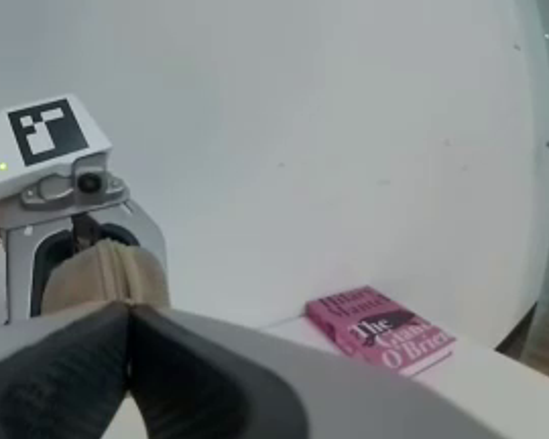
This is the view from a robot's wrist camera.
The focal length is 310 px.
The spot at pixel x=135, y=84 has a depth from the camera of 0.423m.
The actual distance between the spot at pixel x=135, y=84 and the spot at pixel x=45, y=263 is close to 0.360m.
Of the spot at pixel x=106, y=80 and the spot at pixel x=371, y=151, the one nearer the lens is the spot at pixel x=106, y=80.
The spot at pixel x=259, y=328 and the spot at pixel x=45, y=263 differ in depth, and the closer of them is the spot at pixel x=45, y=263.
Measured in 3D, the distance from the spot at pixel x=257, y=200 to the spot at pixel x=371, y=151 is 0.311m.
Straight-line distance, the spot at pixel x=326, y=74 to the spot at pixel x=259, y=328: 0.529m.
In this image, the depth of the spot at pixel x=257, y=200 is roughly 0.583m.
